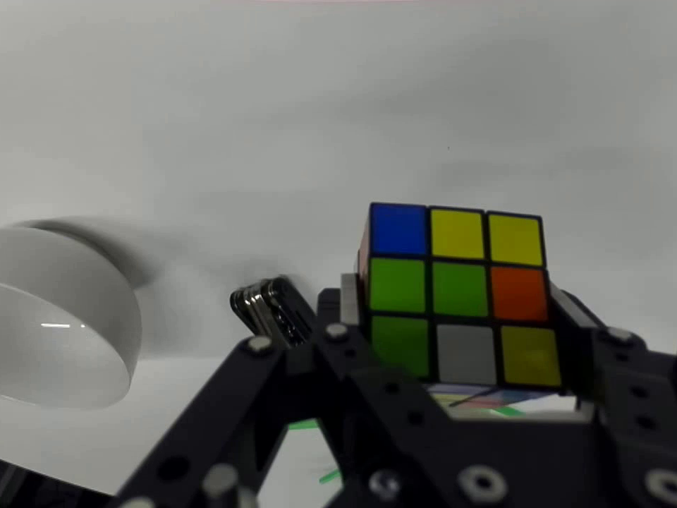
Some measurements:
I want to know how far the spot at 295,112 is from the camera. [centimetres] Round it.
about 26 centimetres
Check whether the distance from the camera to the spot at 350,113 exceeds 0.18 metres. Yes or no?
yes
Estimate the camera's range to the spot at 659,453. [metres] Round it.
about 0.08 metres
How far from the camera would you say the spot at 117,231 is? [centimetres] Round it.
about 34 centimetres
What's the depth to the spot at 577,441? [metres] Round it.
about 0.09 metres
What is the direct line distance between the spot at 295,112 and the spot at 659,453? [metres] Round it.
about 0.23 metres
